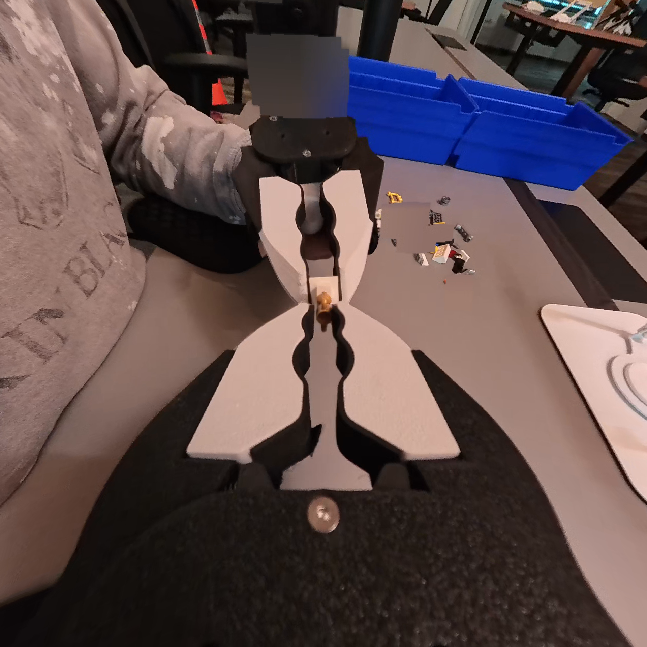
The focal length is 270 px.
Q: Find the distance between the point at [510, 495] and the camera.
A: The point at [510, 495] sits 5.6 cm from the camera.
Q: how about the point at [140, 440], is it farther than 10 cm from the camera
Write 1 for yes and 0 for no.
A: 0
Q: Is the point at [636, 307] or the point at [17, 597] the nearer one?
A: Of the two, the point at [636, 307] and the point at [17, 597], the one nearest the camera is the point at [17, 597].
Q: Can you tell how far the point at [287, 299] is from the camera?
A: Measured from the camera, the point at [287, 299] is 30.2 cm away.
